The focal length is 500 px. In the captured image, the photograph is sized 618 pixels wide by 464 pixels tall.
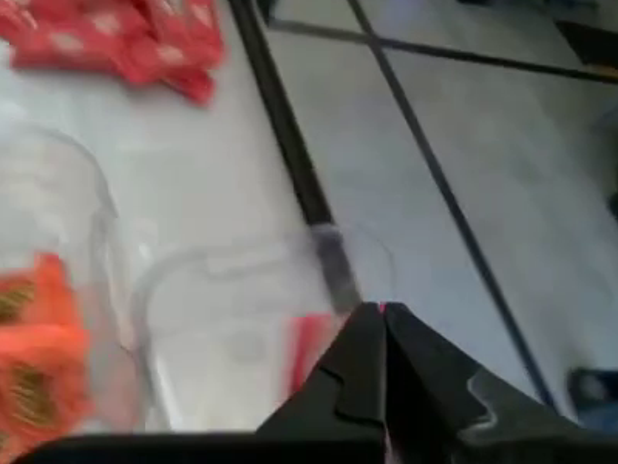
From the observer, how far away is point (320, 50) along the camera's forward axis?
80.03 inches

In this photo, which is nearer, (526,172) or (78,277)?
(78,277)

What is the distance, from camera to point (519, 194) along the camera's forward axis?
2159 millimetres

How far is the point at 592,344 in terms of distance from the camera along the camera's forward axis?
1.91m

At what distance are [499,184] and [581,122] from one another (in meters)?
1.04

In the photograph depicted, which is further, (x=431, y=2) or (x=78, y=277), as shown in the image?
(x=431, y=2)

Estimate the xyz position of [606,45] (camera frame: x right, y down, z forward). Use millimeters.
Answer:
(2077, -1299, 3420)

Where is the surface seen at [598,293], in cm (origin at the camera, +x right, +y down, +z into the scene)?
(125.0, 26.3, 208.8)

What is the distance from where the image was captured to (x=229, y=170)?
0.45 meters

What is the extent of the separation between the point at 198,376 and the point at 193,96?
0.25m

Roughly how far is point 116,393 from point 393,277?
1364 millimetres

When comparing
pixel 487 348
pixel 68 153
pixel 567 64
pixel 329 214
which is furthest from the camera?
pixel 567 64

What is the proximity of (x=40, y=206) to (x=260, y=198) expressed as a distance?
0.17 metres

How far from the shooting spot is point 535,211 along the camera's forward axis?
2.15m

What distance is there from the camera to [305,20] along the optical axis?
2.06 metres

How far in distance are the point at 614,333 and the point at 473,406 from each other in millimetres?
2341

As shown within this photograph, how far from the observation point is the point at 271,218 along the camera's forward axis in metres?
0.44

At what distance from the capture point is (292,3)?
2.08m

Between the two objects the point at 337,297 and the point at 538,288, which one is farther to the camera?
the point at 538,288

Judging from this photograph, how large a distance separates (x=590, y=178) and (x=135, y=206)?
267.6 cm

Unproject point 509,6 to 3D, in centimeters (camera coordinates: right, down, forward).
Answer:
(120.0, -134.4, 297.2)

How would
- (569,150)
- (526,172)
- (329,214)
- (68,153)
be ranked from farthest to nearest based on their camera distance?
(569,150), (526,172), (329,214), (68,153)

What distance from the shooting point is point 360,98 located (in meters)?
2.00
